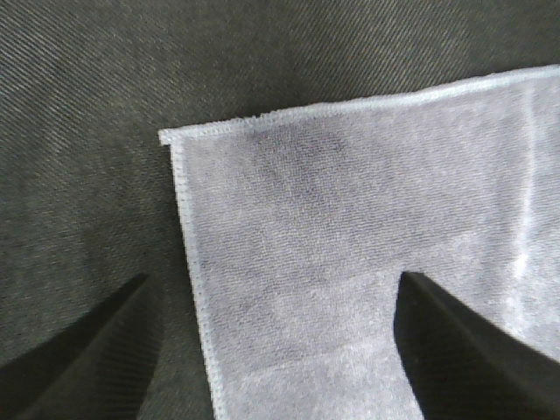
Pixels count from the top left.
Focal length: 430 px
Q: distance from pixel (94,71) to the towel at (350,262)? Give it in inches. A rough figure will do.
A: 6 inches.
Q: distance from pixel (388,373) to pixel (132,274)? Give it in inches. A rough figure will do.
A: 5 inches.
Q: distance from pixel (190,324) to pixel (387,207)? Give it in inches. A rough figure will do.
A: 4 inches.
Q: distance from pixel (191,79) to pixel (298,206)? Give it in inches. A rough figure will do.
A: 3 inches.
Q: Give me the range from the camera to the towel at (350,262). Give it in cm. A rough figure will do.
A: 20 centimeters.
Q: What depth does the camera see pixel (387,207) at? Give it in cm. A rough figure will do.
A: 20 centimeters.
